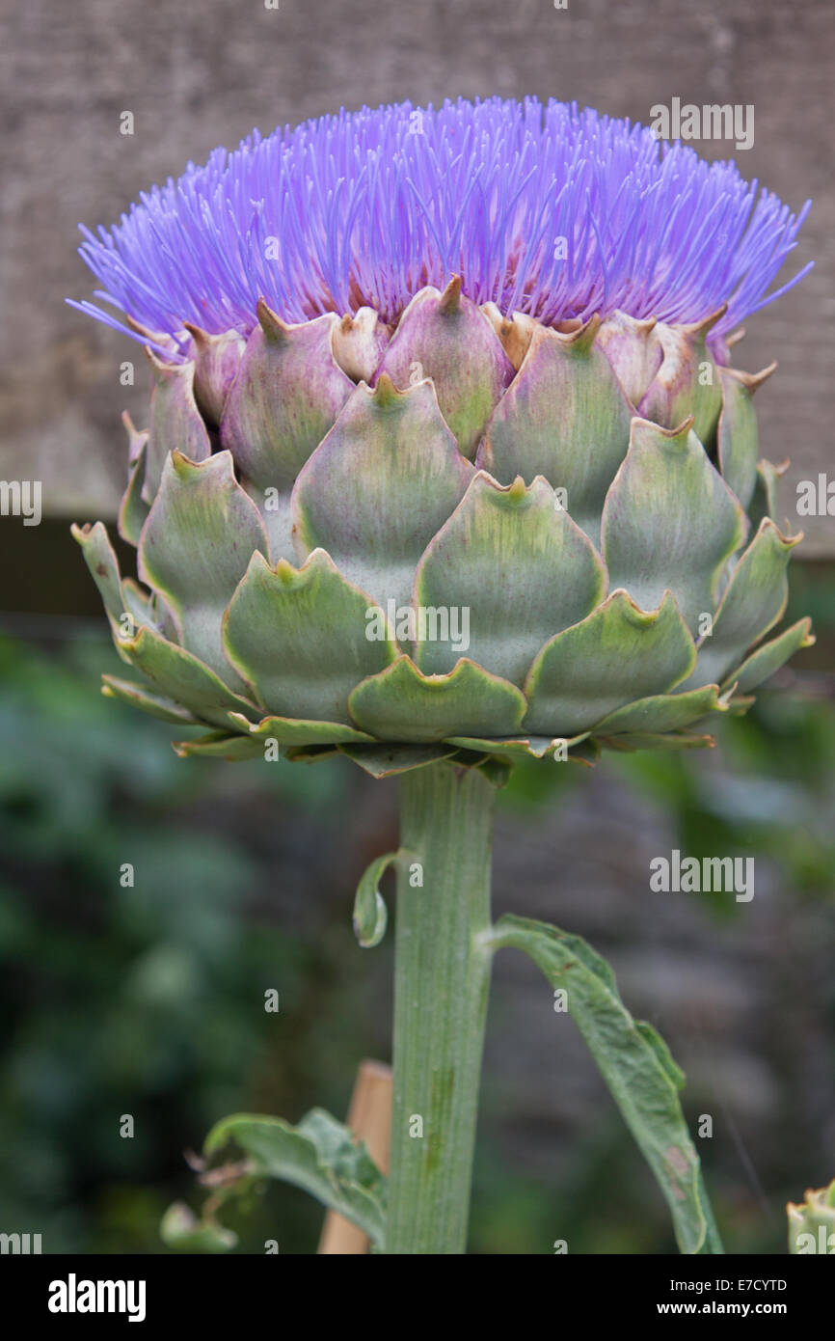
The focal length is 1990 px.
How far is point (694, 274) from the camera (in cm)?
35.2
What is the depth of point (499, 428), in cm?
33.2
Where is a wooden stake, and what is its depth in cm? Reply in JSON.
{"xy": [377, 1141], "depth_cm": 40.8}
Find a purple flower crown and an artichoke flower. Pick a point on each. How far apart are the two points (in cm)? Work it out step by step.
Purple flower crown: pixel (444, 222), depth ≈ 33.6 cm
Artichoke flower: pixel (452, 533), depth ≈ 32.7 cm
Offset in the image plane ≈ 5.3 cm
Depth offset = 33.6 - 32.7 = 0.9 cm
Distance = √(offset in the image plane² + depth offset²) = √(5.3² + 0.9²) = 5.4 cm
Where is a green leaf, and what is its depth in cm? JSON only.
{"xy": [625, 1068], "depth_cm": 35.2}
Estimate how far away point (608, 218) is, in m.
0.341
